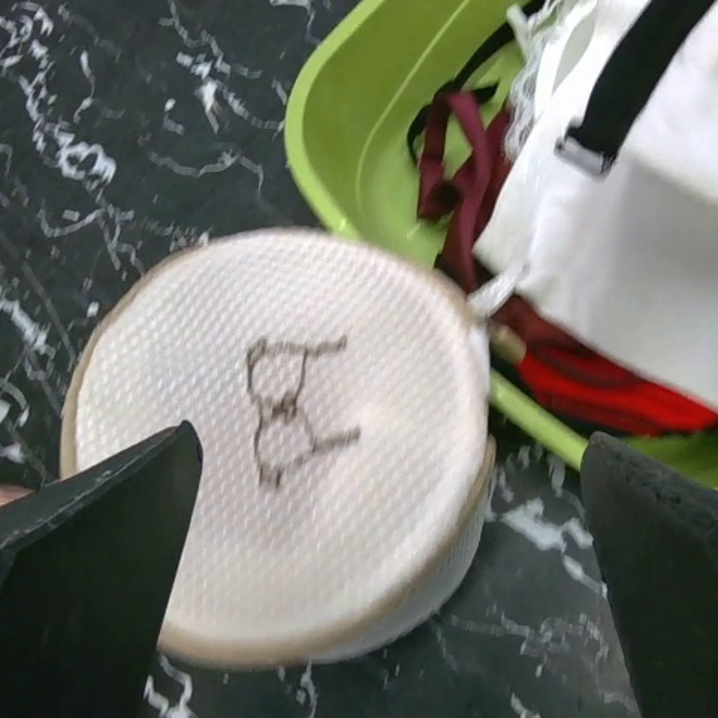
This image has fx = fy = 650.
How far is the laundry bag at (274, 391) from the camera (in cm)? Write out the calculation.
Real size ≈ 15.6 cm
Edge pixels: (268, 231), (285, 664)
Size in the image = √((285 - 268)² + (664 - 231)²) = 433 px
Depth = focal length × real size / size in the image = 650 × 15.6 / 433 = 23.4 cm
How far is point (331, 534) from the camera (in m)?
0.20
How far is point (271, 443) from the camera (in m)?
0.22
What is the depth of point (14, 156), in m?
0.41
